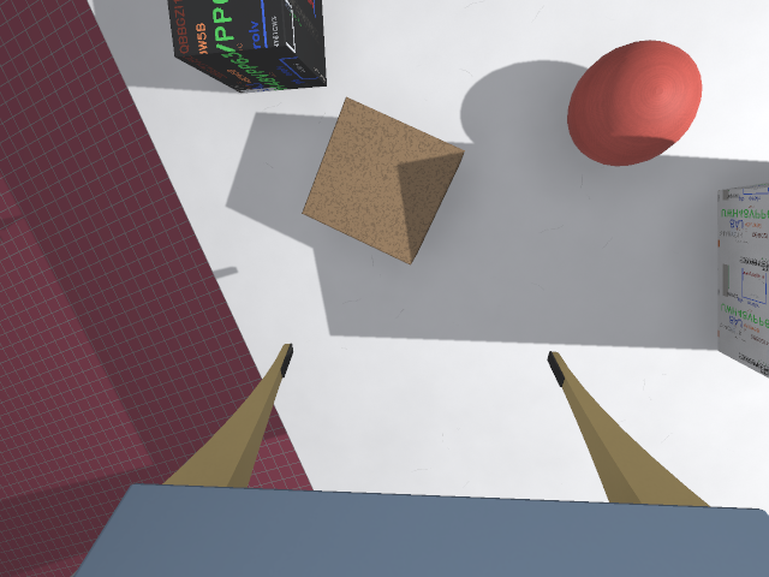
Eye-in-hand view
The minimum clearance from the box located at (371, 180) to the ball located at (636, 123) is 6.6 cm.
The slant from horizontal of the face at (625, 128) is 37 degrees.
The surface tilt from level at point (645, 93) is 9 degrees.
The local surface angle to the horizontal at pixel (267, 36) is 0 degrees.
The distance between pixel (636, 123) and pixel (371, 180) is 14.6 cm.
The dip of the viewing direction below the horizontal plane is 75 degrees.
